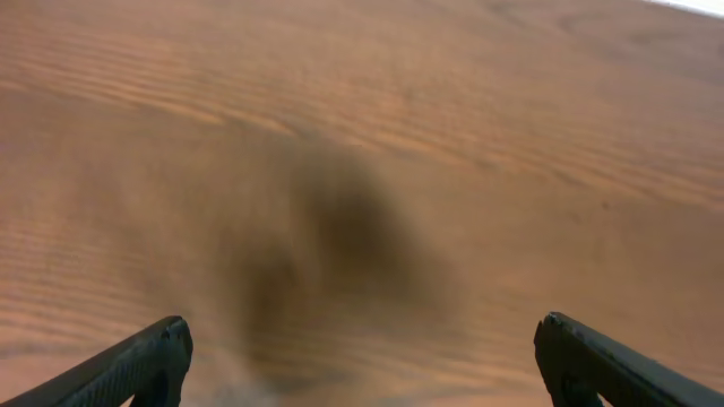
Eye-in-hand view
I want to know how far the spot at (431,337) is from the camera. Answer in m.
Roughly 0.260 metres.
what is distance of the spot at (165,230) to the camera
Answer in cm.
26.4 centimetres from the camera.
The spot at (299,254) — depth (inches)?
It's 10.7 inches away.
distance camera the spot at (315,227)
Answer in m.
Roughly 0.283 metres from the viewpoint.
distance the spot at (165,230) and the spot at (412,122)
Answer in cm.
That's roughly 22.7 centimetres.
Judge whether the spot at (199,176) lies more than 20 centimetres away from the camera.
Yes
